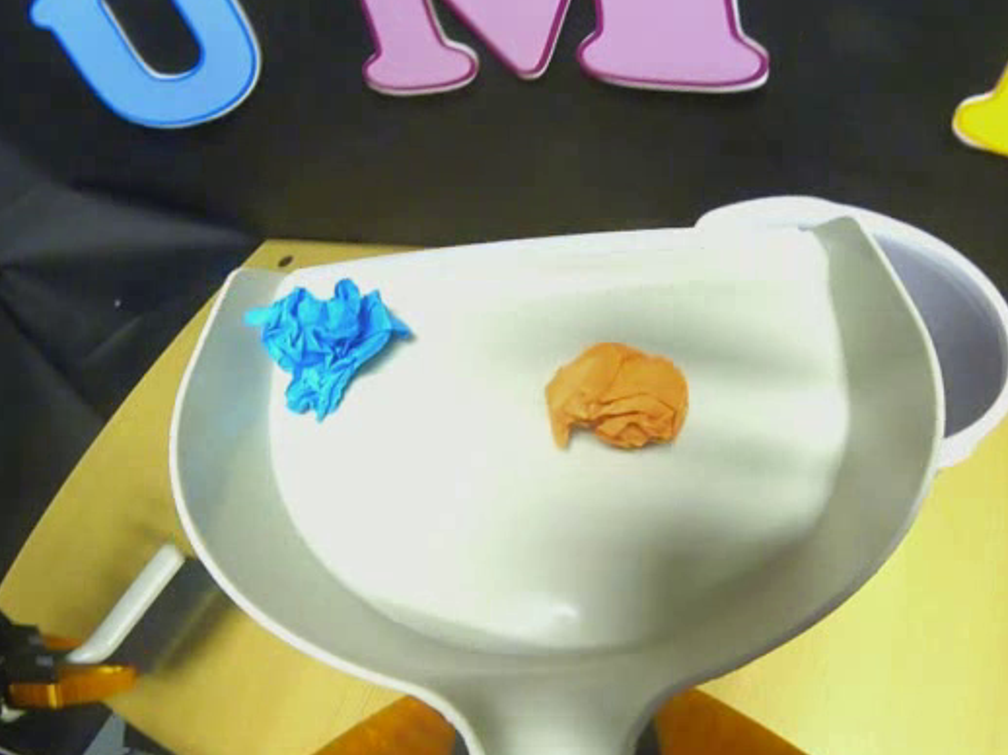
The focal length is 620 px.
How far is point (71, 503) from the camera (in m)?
0.476
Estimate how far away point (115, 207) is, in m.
0.671
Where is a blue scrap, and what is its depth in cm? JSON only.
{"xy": [327, 337], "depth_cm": 19.1}
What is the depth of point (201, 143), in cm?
56.7
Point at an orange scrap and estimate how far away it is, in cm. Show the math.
Pixel: (621, 386)
Edge pixels: (545, 395), (685, 395)
Apparent size = 685 - 545 = 140 px
Actual size ≈ 4.1 cm
Depth = focal length · actual size / apparent size = 620 · 4.1 / 140 = 18.2 cm
